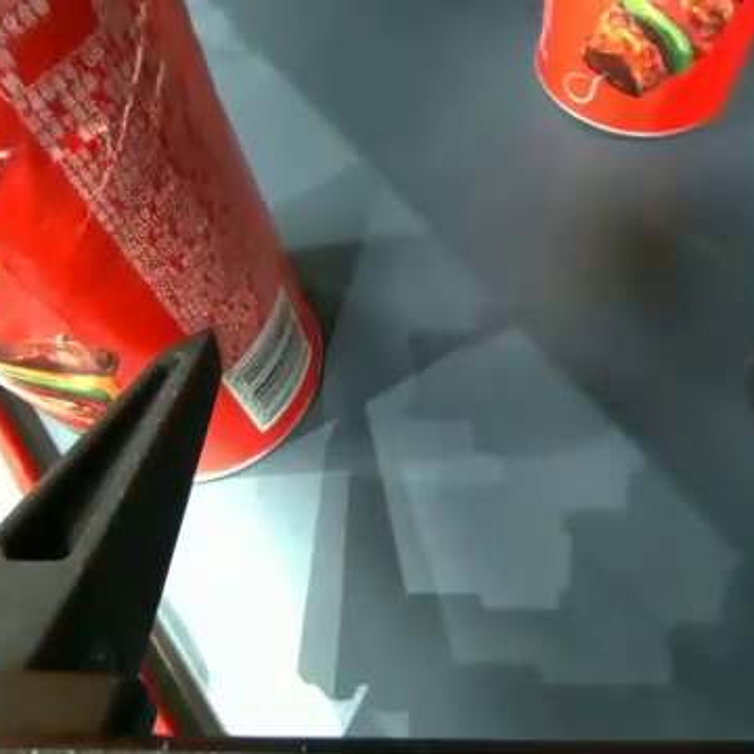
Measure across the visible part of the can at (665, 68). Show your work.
True size ~ 6.8 cm
Edge pixels: (537, 68), (742, 68)
Size in the image = 742 - 537 = 205 px
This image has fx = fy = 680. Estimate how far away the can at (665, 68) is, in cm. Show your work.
Depth = focal length * true size / size in the image = 680 * 6.8 / 205 = 22.6 cm
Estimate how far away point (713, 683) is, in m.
0.163
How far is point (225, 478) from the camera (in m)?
0.183
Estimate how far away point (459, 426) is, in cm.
19.0
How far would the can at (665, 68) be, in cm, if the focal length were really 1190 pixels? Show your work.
Depth = focal length * true size / size in the image = 1190 * 6.8 / 205 = 39.5 cm
